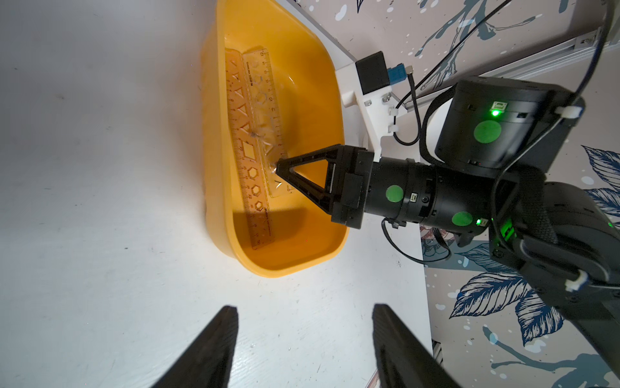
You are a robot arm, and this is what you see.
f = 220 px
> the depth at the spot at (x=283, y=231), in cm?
about 27 cm
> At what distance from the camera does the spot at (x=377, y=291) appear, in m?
about 0.43 m
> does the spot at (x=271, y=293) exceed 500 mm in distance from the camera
no
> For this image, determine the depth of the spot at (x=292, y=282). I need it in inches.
about 11 in
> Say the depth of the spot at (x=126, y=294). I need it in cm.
about 16 cm
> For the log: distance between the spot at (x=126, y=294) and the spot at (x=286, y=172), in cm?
about 16 cm
